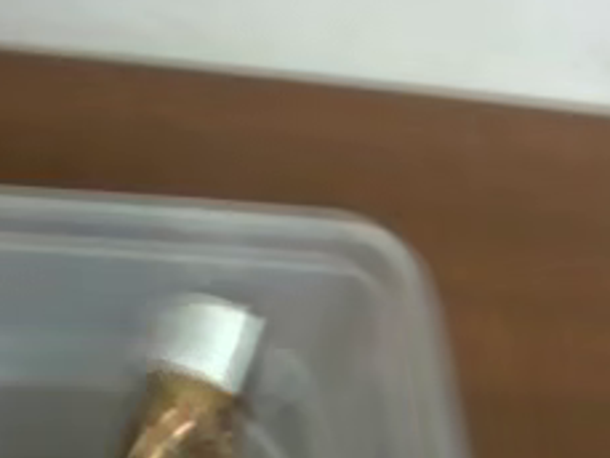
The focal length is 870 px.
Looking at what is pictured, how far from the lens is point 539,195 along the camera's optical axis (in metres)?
0.399

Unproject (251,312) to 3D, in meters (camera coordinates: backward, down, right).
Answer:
(-0.270, 0.026, -0.017)

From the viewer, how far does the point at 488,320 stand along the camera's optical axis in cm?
35.8

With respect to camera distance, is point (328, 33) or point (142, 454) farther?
point (328, 33)

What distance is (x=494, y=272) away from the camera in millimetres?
372

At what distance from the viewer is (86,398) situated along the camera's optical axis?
0.309 m

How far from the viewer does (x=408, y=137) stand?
0.406 m

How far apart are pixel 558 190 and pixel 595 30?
7.1 cm

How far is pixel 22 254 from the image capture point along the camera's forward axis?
261 mm

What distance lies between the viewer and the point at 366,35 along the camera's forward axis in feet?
1.281

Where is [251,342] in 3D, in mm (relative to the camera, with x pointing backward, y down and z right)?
(-258, 34, -16)

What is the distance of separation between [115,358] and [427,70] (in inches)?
7.89

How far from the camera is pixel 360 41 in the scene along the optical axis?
0.393 m

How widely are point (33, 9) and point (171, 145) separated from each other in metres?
0.085

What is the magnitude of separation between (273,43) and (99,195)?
0.344ft

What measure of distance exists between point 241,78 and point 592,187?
0.169 meters

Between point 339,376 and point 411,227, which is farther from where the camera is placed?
point 411,227

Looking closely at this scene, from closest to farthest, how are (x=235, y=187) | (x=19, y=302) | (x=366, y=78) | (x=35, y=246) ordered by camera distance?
(x=35, y=246) → (x=19, y=302) → (x=235, y=187) → (x=366, y=78)

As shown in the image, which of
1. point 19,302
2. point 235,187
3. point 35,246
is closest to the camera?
point 35,246

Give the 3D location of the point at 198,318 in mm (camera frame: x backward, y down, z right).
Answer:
(-255, 27, -32)

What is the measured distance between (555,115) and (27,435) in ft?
0.931

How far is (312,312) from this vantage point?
0.881 feet

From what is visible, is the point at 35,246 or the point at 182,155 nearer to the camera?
the point at 35,246
